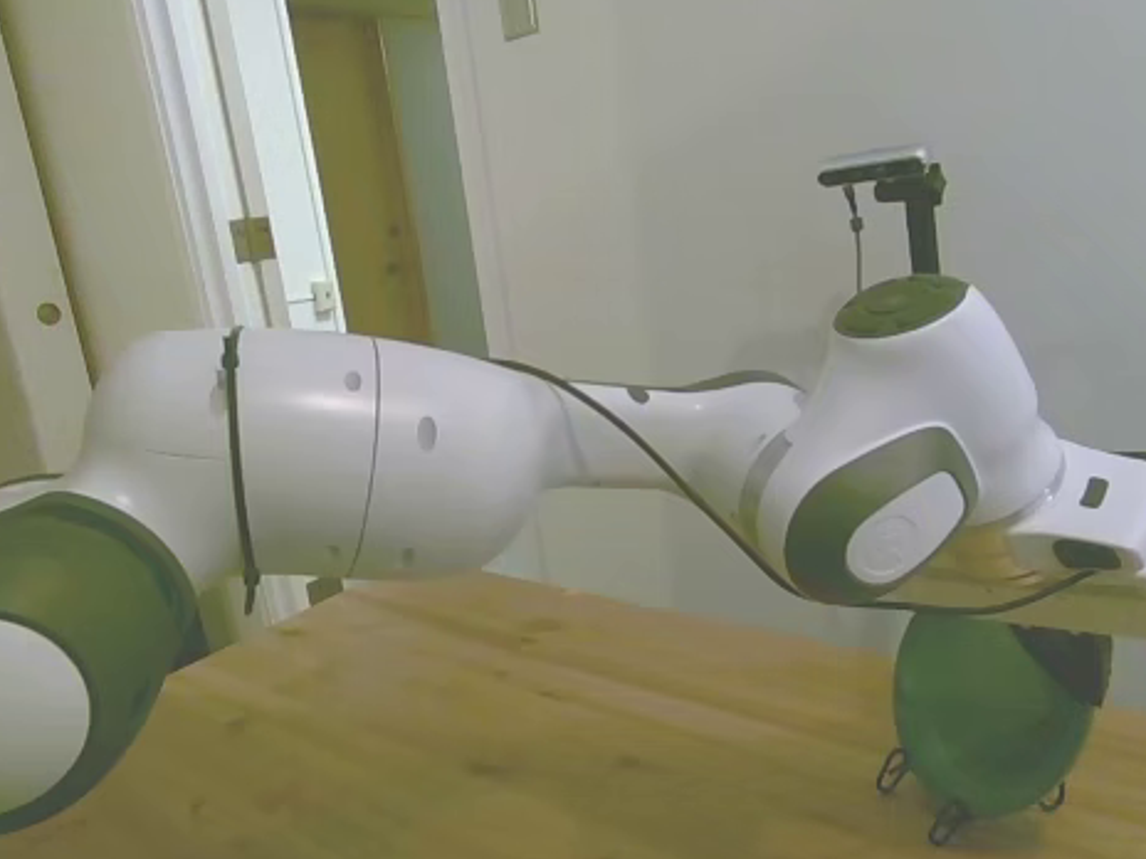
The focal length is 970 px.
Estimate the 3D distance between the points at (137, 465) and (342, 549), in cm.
8.6
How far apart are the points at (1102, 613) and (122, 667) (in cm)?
51.9
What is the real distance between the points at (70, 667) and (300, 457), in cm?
11.0
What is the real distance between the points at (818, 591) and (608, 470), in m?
0.137
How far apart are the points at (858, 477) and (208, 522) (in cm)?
30.1
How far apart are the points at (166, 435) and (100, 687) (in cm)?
9.7
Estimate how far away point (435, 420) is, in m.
0.402
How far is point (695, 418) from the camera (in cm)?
57.9
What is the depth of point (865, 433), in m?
0.485
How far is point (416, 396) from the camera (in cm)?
40.4
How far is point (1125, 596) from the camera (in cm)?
54.2
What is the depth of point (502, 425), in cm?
42.1
